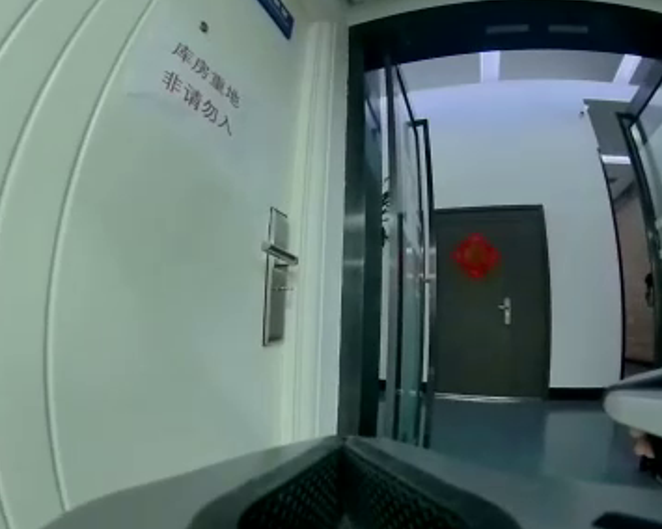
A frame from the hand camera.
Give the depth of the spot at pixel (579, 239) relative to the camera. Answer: 2.846 meters.
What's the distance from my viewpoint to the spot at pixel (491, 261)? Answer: 3.199 meters.
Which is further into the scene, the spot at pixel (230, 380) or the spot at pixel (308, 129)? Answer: The spot at pixel (308, 129).
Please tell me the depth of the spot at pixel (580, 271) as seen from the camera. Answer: 2.773 meters.
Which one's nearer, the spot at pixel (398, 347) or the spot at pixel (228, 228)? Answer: The spot at pixel (228, 228).
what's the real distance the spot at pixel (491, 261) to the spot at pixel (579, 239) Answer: 1.211 meters.
